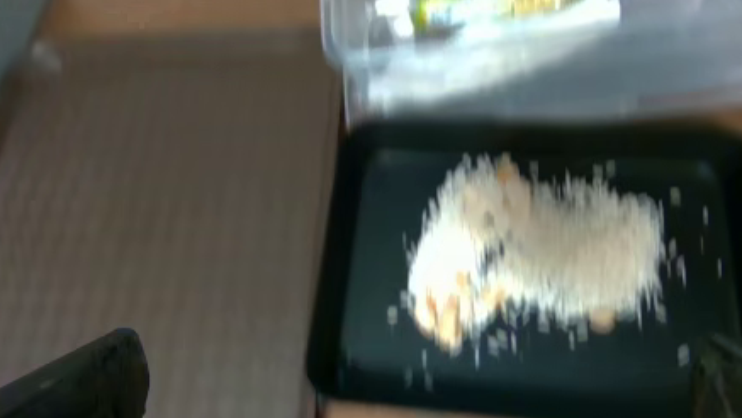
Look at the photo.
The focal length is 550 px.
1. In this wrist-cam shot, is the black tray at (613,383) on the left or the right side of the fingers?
Right, judging by the image.
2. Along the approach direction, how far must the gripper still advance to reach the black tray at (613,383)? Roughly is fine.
Still 7in.
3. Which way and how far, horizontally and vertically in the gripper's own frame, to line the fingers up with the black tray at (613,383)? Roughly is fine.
Move 5in right and 7in down.
